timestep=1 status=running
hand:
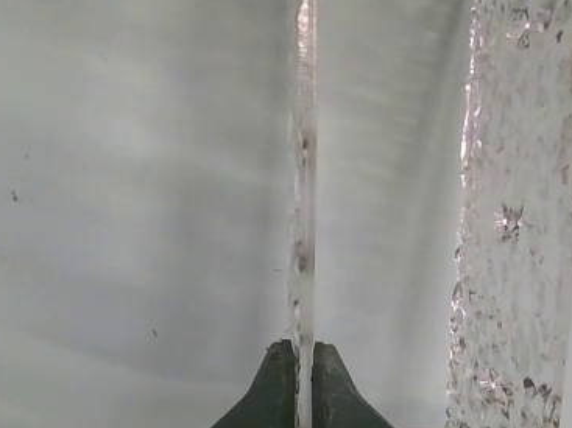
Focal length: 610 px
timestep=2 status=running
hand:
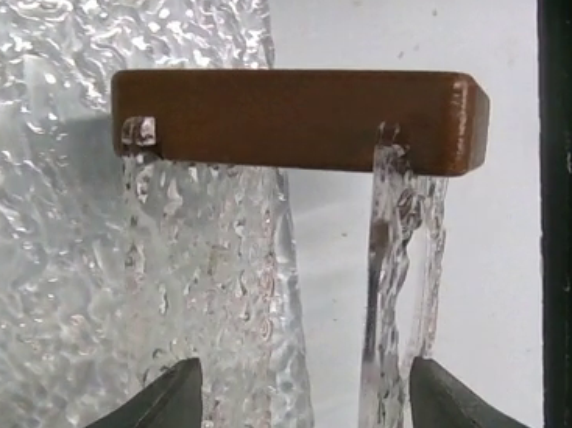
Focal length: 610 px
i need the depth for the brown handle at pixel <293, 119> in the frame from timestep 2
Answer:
11.7 cm.
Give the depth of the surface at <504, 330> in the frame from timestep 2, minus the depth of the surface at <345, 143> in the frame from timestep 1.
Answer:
5.9 cm.
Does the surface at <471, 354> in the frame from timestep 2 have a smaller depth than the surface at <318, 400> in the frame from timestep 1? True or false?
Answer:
False.
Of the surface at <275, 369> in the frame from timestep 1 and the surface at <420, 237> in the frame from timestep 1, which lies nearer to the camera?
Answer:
The surface at <275, 369> in the frame from timestep 1.
